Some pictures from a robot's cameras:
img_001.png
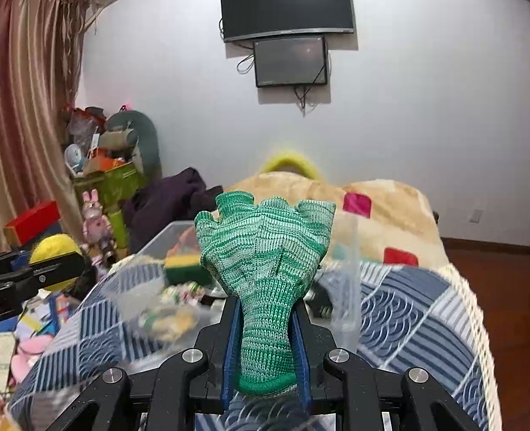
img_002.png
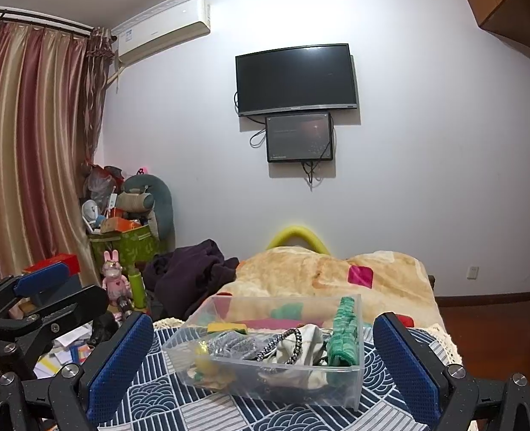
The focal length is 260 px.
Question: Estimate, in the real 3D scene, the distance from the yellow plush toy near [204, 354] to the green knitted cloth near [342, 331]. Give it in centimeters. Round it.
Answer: 18 cm

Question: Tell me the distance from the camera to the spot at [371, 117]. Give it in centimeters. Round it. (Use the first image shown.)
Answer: 134 cm

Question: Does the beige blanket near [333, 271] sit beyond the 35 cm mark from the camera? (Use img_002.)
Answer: yes

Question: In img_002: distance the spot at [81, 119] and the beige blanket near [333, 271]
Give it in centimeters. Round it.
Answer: 220 cm

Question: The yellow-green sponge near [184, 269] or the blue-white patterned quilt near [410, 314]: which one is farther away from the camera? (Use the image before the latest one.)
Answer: the yellow-green sponge

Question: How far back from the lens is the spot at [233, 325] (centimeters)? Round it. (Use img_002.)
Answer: 40 cm

